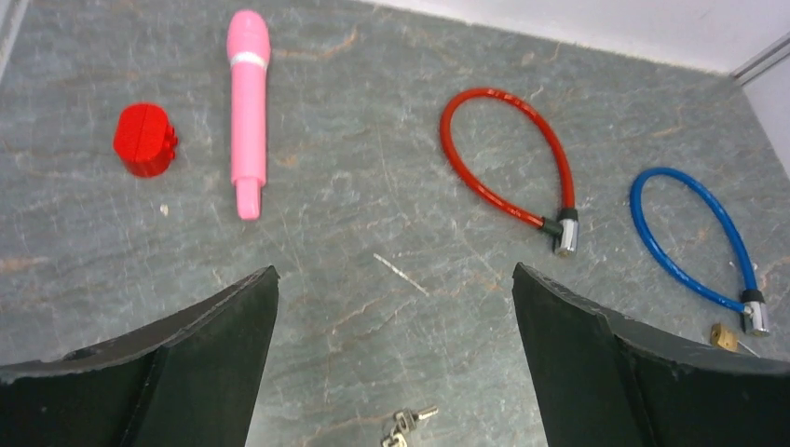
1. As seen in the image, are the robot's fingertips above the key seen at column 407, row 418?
yes
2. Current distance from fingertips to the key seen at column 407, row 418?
26.2cm
